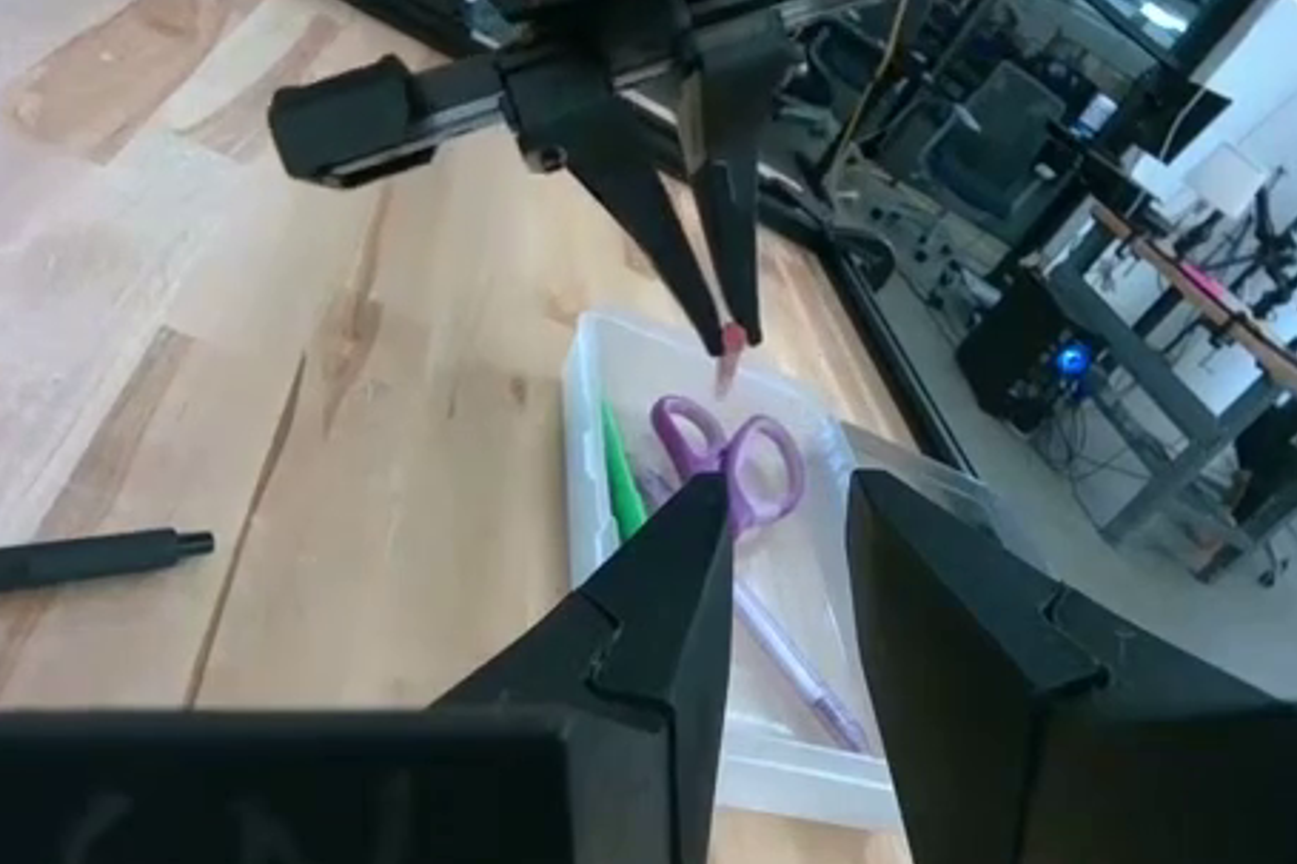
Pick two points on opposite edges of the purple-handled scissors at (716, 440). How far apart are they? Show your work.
Real size ≈ 7.2 cm
Endpoints: (674, 398), (789, 513)
Apparent size = √((789 - 674)² + (513 - 398)²) = 163 px
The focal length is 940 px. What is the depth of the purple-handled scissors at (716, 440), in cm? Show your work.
Depth = focal length × real size / apparent size = 940 × 7.2 / 163 = 41.5 cm
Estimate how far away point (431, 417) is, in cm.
34.1
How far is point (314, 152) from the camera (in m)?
0.21
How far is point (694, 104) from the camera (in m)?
0.23
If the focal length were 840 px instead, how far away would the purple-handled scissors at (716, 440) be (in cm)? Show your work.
Depth = focal length × real size / apparent size = 840 × 7.2 / 163 = 37.1 cm
